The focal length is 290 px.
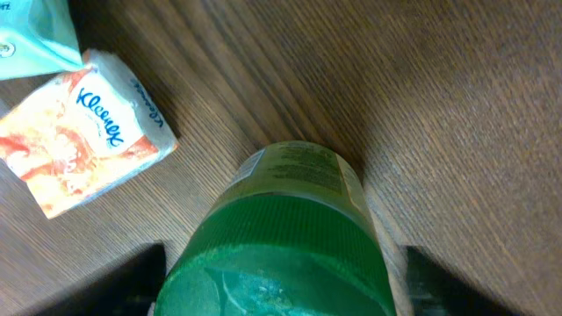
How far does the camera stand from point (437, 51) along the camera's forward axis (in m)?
0.121

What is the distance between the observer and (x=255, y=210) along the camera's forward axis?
78 mm

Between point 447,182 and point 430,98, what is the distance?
0.043 meters

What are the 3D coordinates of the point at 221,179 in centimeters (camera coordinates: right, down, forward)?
(-3.1, 1.2, 15.5)

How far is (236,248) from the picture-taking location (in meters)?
0.067

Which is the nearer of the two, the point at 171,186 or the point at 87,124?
the point at 87,124

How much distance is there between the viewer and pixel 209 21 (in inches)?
5.04

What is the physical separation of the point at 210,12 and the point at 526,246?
0.195m

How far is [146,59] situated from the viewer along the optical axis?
137 millimetres

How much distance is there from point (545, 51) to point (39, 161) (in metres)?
0.230

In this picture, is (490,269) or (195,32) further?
(490,269)

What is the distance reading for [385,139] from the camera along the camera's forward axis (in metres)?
0.136

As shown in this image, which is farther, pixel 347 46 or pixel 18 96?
pixel 18 96

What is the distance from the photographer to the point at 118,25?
13.4cm

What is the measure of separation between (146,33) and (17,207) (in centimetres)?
14.7

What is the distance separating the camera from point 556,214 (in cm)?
13.9

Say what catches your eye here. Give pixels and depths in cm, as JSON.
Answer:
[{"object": "upright green-capped bottle", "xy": [281, 219], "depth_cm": 7.4}]

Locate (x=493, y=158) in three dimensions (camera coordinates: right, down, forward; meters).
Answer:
(0.101, 0.001, 0.133)
